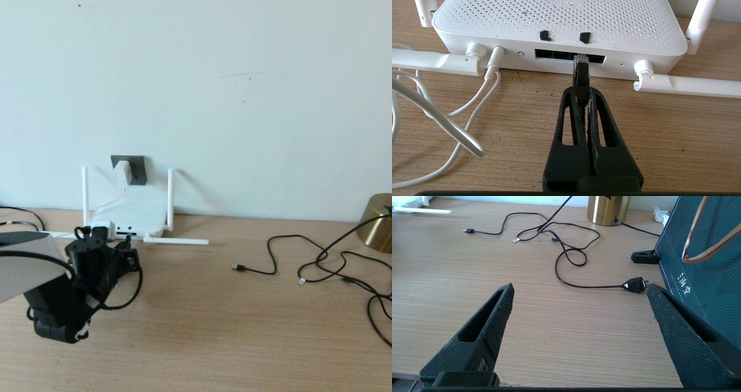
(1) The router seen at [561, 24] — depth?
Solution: 5.8 inches
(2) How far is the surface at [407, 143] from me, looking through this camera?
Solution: 4.9 inches
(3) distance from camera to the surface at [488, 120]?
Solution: 5.4 inches
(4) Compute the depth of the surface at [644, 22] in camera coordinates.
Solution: 6.2 inches
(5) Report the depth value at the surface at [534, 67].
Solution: 6.2 inches
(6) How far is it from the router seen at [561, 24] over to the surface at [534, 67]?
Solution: 1.7 inches
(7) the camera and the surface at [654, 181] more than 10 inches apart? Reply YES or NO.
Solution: NO
